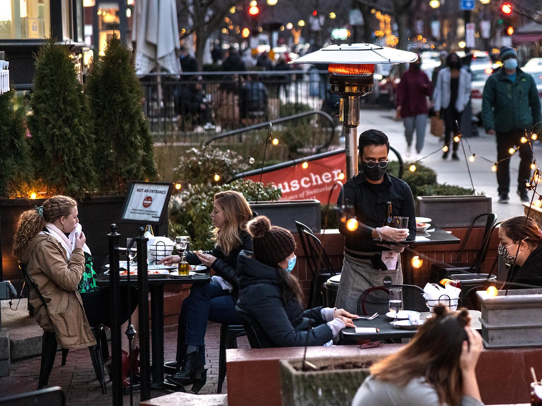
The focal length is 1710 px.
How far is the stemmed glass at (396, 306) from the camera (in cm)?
1017.2
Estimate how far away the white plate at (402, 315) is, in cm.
999.2
